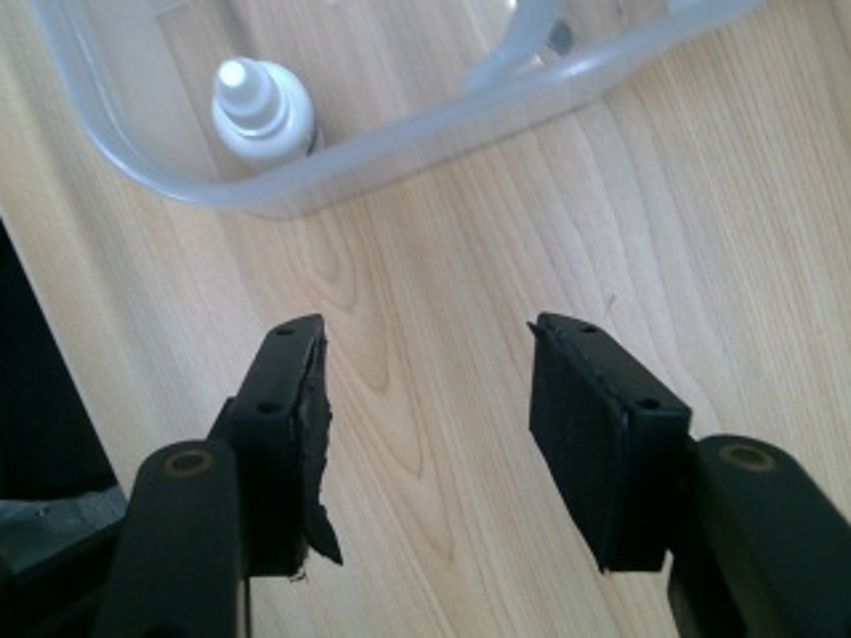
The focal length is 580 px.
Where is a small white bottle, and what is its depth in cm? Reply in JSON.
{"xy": [264, 115], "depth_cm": 15.9}
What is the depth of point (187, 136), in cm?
22.9
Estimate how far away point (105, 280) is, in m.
0.234
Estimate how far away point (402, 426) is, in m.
0.242
